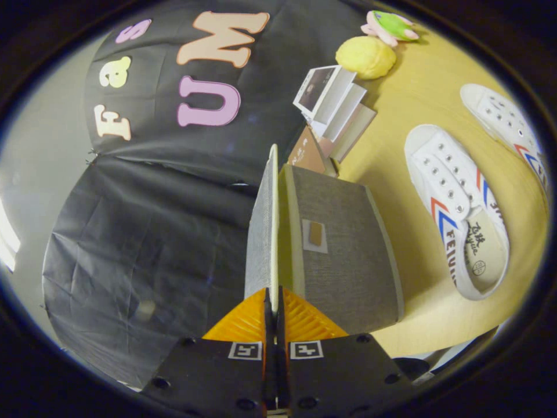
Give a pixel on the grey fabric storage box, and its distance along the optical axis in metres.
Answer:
(344,255), 0.215 metres

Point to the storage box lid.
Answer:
(261, 232)

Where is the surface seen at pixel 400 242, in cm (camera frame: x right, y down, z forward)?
(19.1, 5.9, 25.1)

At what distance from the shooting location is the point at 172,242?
0.87m

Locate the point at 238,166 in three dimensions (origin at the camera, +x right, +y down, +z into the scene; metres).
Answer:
(-0.243, -0.294, 1.112)

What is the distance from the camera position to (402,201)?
10.23 inches

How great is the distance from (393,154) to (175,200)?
1.13m

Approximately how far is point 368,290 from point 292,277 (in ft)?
0.35

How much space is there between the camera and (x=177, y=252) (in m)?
0.85

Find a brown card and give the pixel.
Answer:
(309, 154)

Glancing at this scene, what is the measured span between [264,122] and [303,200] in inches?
30.08

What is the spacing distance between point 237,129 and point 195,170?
1.454 ft

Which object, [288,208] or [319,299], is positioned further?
[288,208]

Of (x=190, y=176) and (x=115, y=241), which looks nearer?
(x=115, y=241)

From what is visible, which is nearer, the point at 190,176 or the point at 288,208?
the point at 288,208

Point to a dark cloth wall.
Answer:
(149, 232)

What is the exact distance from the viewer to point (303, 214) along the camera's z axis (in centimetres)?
22.9

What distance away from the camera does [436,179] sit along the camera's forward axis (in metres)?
0.16

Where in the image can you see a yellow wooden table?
(422, 104)

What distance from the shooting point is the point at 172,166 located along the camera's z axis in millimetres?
1100

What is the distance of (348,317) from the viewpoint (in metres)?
0.17

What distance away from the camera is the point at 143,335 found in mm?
498
